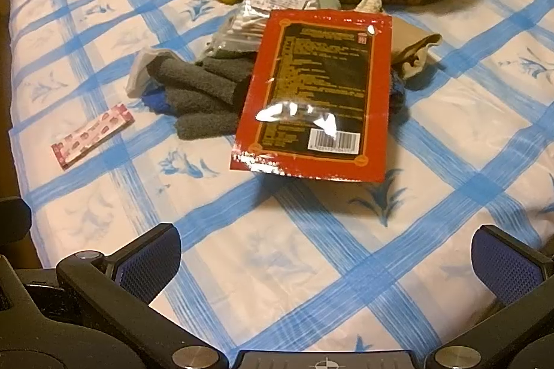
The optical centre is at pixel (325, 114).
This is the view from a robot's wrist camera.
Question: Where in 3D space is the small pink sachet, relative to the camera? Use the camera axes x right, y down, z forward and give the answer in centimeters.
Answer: (-23.5, 1.6, 40.0)

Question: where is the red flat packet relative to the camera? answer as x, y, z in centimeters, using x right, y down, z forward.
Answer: (-0.7, -1.7, 34.2)

